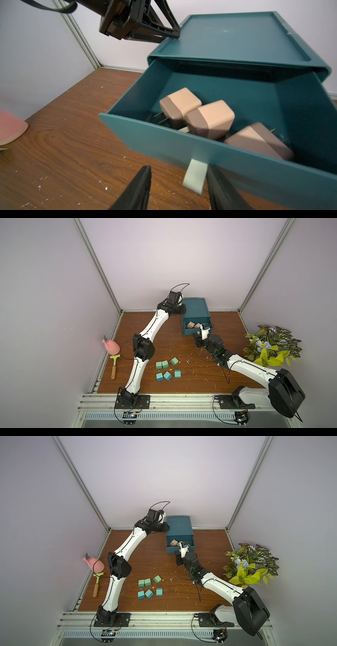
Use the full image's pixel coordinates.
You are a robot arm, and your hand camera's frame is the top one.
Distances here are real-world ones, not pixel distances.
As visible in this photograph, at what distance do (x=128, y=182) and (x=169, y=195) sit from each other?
101mm

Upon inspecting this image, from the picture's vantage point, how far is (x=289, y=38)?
15.4cm

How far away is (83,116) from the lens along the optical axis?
17.28 inches

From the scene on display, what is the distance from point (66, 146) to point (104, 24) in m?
0.376

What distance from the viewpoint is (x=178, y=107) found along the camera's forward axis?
142 mm

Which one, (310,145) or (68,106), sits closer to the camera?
(310,145)

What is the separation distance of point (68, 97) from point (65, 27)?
12.47 inches

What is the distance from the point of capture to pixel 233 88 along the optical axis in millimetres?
192

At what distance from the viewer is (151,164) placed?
0.292m

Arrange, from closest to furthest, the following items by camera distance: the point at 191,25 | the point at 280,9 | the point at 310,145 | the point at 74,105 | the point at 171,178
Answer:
the point at 310,145
the point at 191,25
the point at 171,178
the point at 280,9
the point at 74,105

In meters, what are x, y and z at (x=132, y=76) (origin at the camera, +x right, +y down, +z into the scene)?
(-0.206, -0.140, 0.605)

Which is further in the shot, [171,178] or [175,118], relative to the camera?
[171,178]

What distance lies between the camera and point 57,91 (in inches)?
22.13

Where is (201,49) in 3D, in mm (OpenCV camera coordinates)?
(40, -73, 165)

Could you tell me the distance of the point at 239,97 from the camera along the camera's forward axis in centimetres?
17.8

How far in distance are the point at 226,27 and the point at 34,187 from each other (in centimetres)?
54.0

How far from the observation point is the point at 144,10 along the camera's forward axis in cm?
14.2
